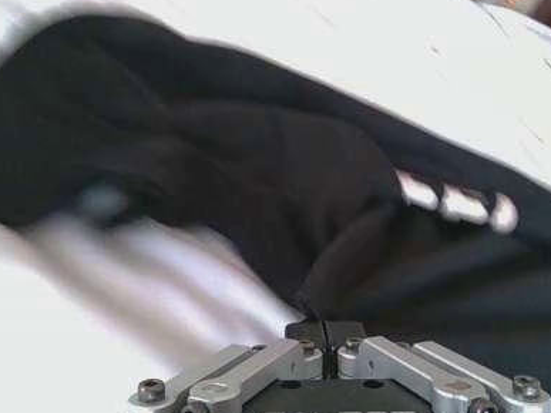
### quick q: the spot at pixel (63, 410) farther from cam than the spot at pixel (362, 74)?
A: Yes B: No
B: No

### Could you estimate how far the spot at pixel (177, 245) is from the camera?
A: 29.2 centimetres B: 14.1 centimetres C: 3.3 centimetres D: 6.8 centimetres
A: 29.2 centimetres

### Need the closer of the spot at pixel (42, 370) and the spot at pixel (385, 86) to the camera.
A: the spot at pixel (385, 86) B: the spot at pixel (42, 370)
B: the spot at pixel (42, 370)

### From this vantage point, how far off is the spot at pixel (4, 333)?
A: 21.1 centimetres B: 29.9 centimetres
A: 21.1 centimetres

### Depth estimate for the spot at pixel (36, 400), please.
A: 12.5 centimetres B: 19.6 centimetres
B: 19.6 centimetres

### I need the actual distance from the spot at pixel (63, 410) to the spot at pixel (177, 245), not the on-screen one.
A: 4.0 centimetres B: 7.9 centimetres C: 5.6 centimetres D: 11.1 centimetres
D: 11.1 centimetres

